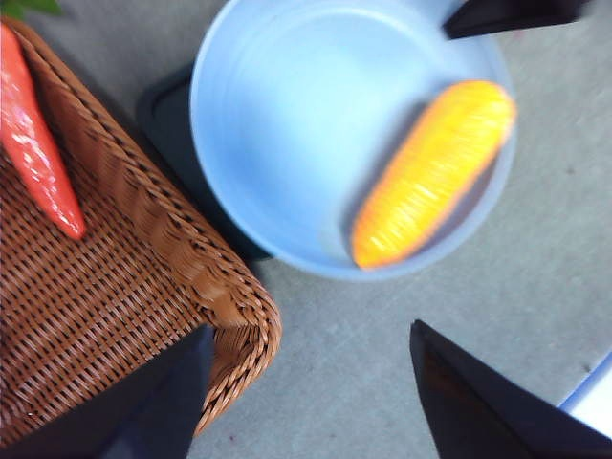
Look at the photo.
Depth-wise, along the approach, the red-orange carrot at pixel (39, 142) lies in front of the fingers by 18.4 centimetres.
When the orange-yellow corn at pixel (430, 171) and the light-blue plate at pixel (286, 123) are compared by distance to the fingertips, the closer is the orange-yellow corn.
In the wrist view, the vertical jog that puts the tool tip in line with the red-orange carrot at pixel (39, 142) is 2.4 centimetres up.
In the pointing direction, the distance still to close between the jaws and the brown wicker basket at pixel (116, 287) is 17.3 centimetres.
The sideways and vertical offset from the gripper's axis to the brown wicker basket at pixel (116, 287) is 14.2 centimetres left and 7.7 centimetres down.
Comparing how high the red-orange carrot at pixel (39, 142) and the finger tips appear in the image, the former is higher.
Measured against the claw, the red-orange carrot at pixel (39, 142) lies left.
